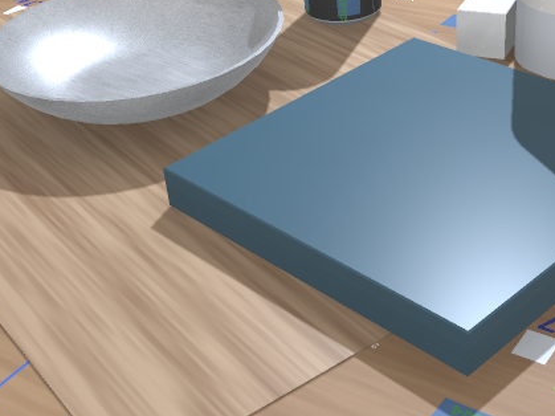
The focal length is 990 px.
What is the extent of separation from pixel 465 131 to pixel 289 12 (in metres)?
0.245

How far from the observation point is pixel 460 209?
1.432 ft

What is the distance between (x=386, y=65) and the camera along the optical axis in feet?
1.845

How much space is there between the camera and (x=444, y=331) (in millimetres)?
380

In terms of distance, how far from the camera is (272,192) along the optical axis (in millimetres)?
462

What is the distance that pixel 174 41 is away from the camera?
659 mm

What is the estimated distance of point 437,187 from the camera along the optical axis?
45.3cm

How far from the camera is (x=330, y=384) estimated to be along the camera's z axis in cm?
38.7

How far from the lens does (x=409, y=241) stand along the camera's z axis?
42.0 centimetres

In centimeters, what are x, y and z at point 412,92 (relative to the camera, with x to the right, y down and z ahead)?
(7.2, -6.2, 53.3)

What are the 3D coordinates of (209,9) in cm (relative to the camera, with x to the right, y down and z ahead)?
(-4.5, -13.2, 65.9)

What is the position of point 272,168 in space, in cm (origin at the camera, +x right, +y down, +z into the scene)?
(-0.3, -1.9, 48.0)

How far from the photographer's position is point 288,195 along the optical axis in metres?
0.459
